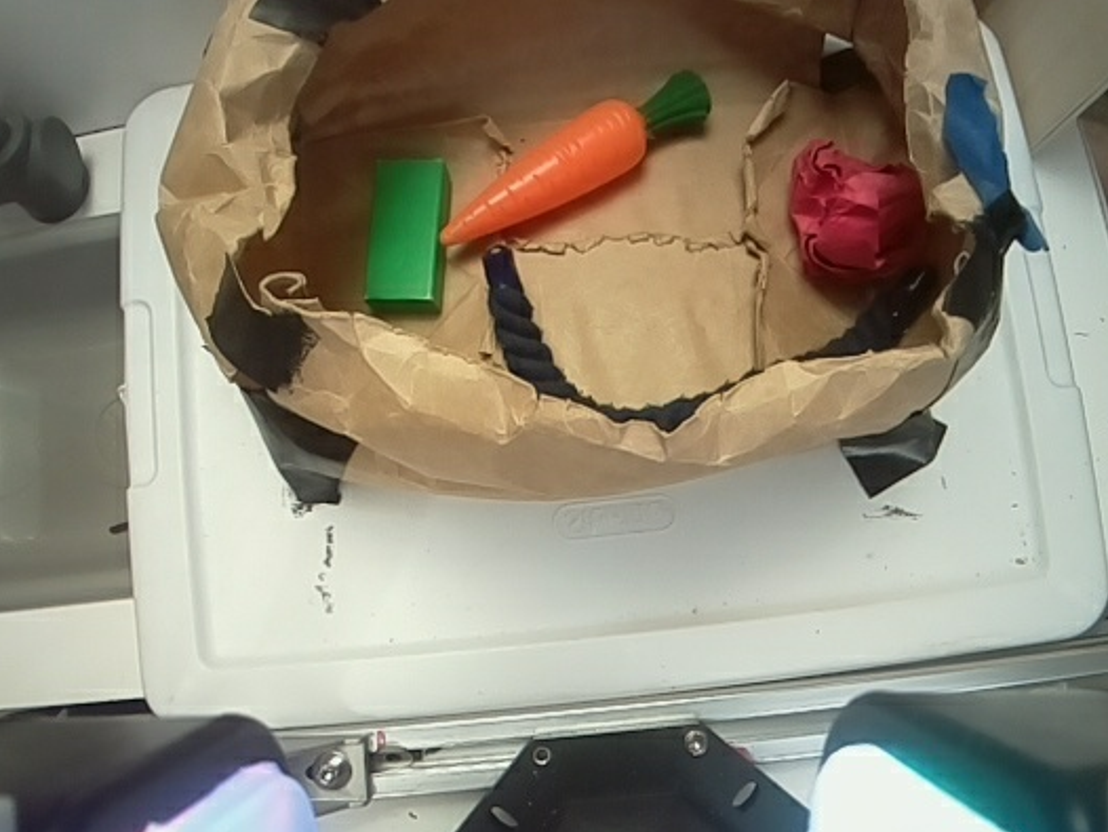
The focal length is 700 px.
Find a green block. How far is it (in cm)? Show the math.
Pixel: (405, 272)
Edges: (402, 312), (414, 161)
Span in pixels = √((414 − 402)² + (312 − 161)²) = 151 px
True span ≈ 6.5 cm
Distance from the camera = focal length × true span ÷ span in pixels = 700 × 6.5 ÷ 151 = 30.1 cm
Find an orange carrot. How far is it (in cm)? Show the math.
Pixel: (592, 150)
Edges: (441, 241), (703, 83)
Span in pixels = √((703 − 441)² + (241 − 83)²) = 306 px
True span ≈ 12.7 cm
Distance from the camera = focal length × true span ÷ span in pixels = 700 × 12.7 ÷ 306 = 29.1 cm
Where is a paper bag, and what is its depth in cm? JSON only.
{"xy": [670, 293], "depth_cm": 28.8}
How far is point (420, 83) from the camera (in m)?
0.296
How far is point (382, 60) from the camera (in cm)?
28.2
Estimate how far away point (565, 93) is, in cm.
30.0
